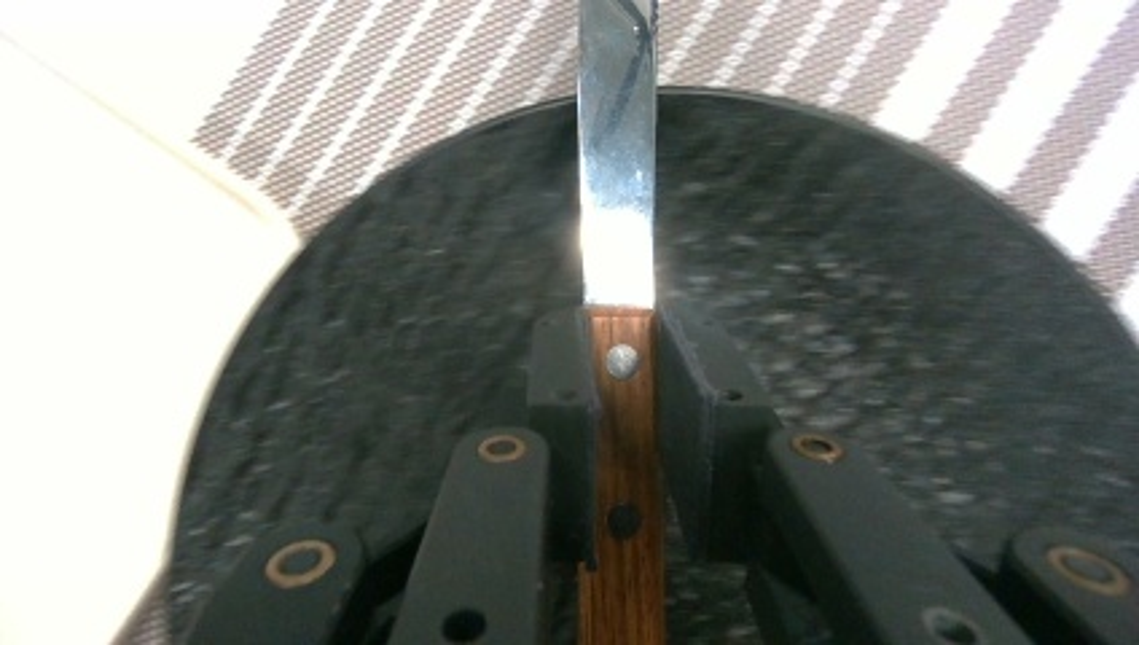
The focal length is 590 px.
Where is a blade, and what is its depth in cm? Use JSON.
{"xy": [621, 181], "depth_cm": 9.6}
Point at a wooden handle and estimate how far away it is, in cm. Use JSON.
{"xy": [621, 587], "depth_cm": 9.2}
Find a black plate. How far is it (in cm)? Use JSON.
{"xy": [936, 342], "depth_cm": 12.1}
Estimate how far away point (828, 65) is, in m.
0.144
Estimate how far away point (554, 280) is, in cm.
13.2
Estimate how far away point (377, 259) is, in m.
0.130
